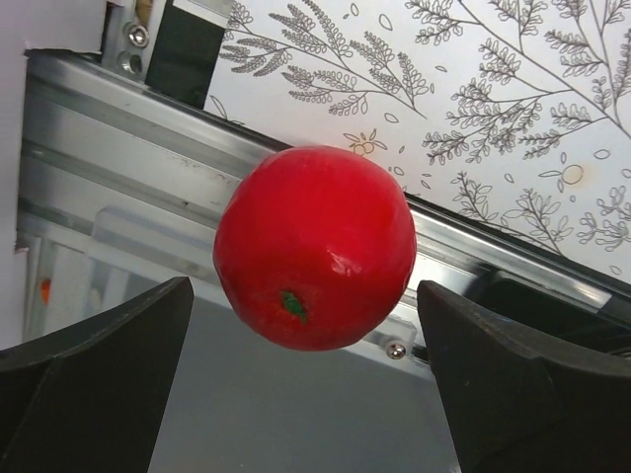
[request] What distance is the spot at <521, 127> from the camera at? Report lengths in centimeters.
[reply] About 16.9 centimeters.
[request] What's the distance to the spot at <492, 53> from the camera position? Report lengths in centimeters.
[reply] About 15.8 centimeters.
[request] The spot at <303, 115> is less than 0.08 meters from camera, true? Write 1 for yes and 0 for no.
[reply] 0
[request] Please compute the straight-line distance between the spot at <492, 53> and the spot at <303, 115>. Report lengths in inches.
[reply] About 3.2 inches.
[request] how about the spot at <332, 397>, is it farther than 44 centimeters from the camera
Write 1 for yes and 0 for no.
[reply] 0
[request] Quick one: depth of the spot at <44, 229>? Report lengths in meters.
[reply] About 0.194 meters.
